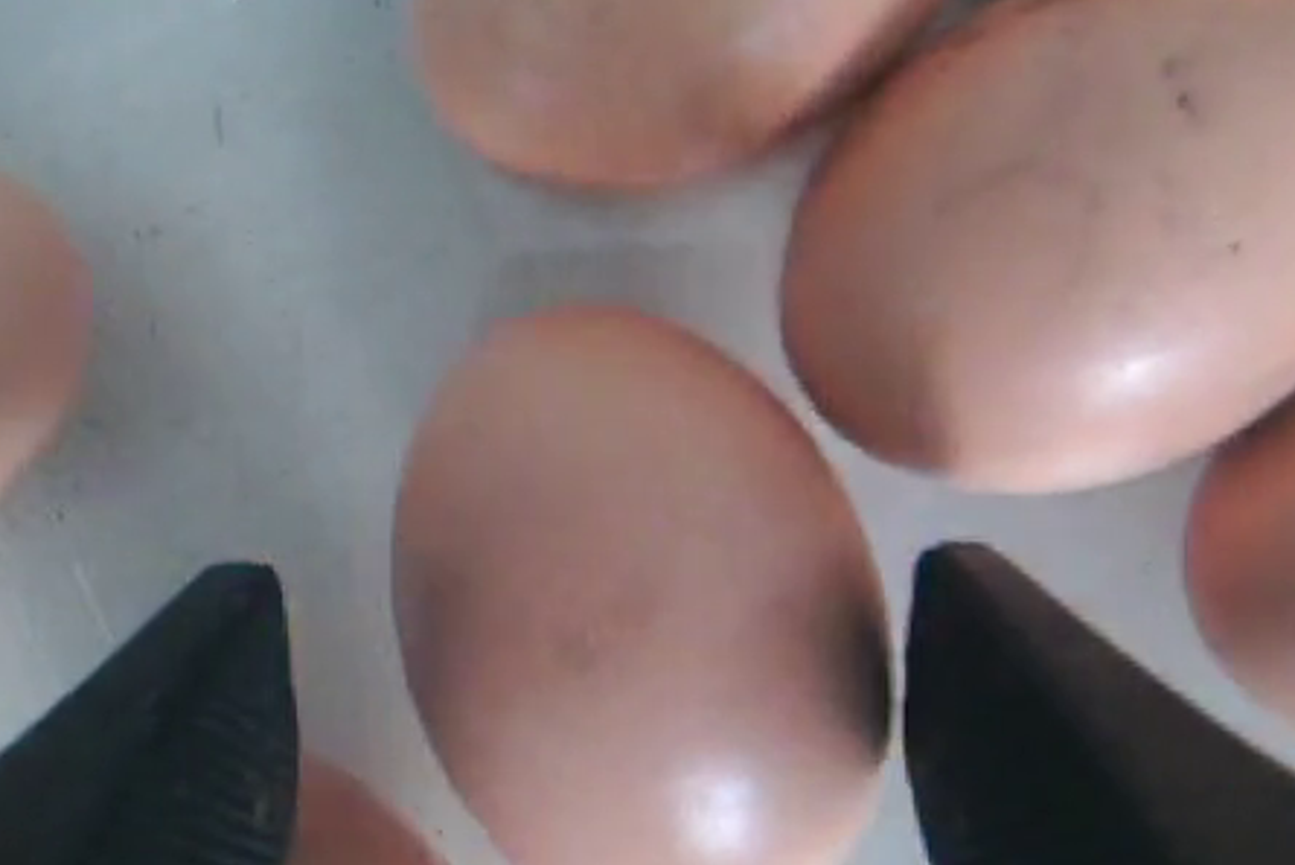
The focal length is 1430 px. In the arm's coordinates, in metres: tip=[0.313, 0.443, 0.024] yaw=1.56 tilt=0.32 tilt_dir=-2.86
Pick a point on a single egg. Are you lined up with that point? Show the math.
Single egg: at (641, 624)
Spot straight below the gripper: (596, 663)
Offset right in the picture ≈ 0.005 m
Offset up in the picture ≈ 0.008 m
Picture right, in the arm's axes = (cos(yaw), sin(yaw)) = (cos(1.56), sin(1.56)) = (0.011, 1.000)
Picture up, in the arm's axes = (-sin(yaw), cos(yaw)) = (-1.000, 0.011)
Move = offset right · picture right + offset up · picture up = 0.005 · (0.011, 1.000) + 0.008 · (-1.000, 0.011) = (-0.008, 0.005) m
Target = tip + move = (0.313, 0.443) + (-0.008, 0.005) = (0.305, 0.448) m
Length of the move = √((-0.008)² + 0.005²) = 0.009 m
Lined up (within 0.02 m)? 0.009 < 0.02, so yes
